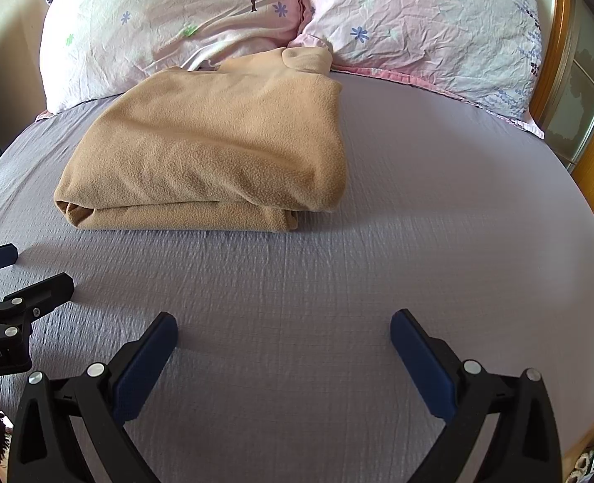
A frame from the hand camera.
(1) For this image, determine the depth of the point at column 109, row 190. [centimeters] A rough figure will do. Digits only.
Solution: 12
(2) Which sits further from the lens, the point at column 419, row 46 or the point at column 318, row 220?
Solution: point at column 419, row 46
(3) Need depth of the point at column 358, row 88 from the camera. [centimeters] A rough figure will do. Digits only.
Solution: 28
(4) Tell me the distance from the viewpoint to the point at column 275, row 355. [centimeters] A rough figure will do. Digits only.
Solution: 10
